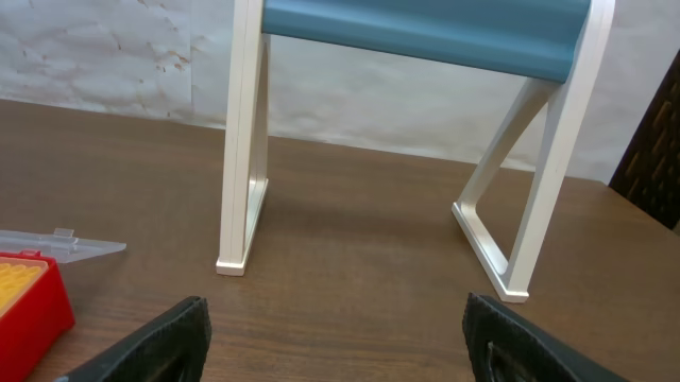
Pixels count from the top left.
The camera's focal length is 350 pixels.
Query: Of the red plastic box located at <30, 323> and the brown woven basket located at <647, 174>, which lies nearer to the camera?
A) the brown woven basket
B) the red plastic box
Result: B)
